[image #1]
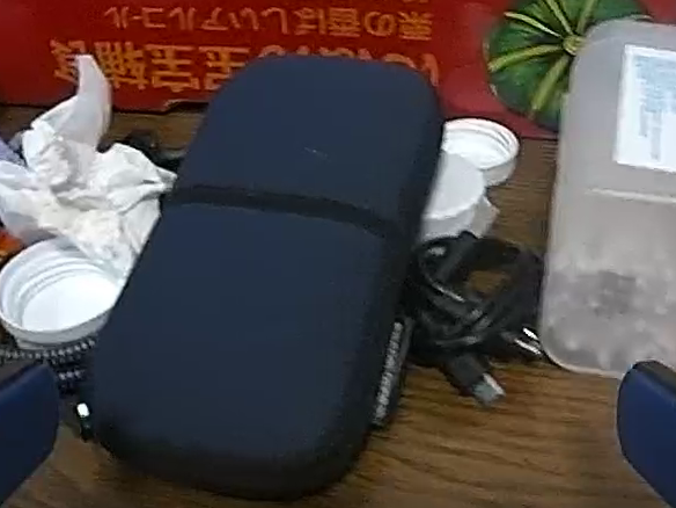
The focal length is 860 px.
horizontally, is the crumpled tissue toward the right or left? Left
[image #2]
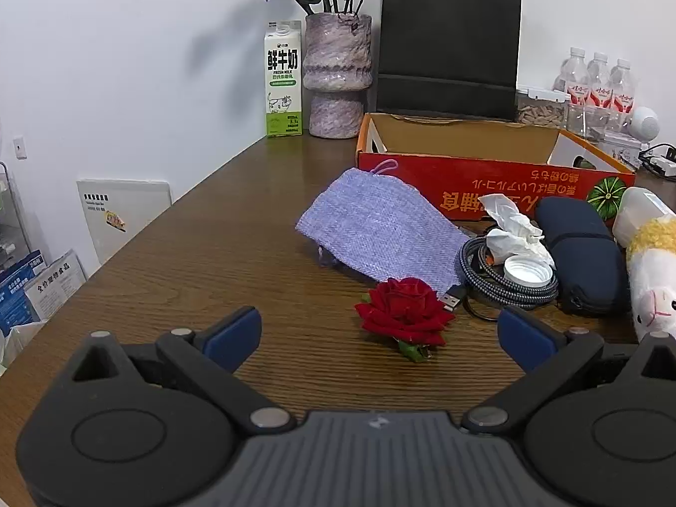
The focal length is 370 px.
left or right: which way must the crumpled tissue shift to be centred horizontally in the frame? Left
